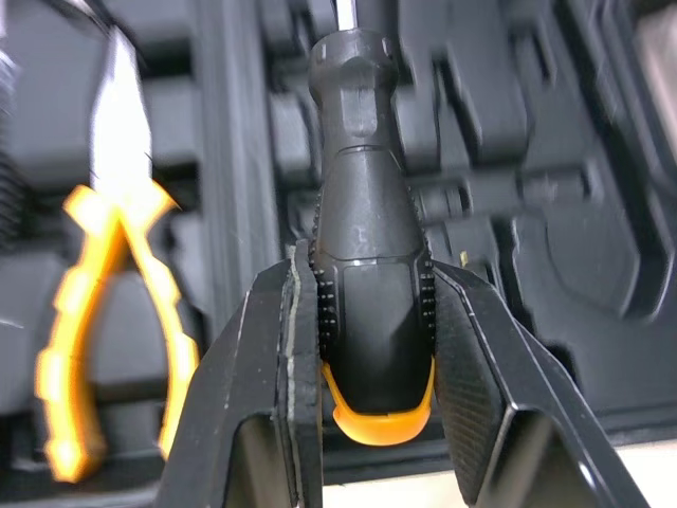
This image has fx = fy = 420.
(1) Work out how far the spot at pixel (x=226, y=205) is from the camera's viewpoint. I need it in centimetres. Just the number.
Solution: 14.5
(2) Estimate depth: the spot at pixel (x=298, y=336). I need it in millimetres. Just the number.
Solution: 64
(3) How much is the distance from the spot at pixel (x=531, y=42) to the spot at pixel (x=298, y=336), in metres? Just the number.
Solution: 0.168
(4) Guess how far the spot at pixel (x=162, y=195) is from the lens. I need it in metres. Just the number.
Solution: 0.147
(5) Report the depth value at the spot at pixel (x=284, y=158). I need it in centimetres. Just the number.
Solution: 15.3
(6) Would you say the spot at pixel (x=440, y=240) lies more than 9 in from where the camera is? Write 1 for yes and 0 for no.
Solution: 0
